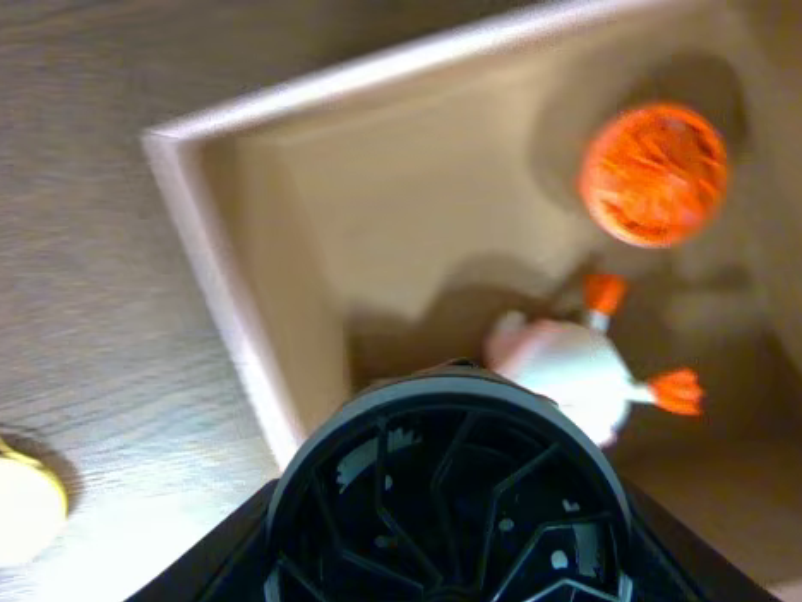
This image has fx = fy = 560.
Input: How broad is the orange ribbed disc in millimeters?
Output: 51 millimeters
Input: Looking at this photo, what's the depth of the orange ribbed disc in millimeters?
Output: 203 millimeters
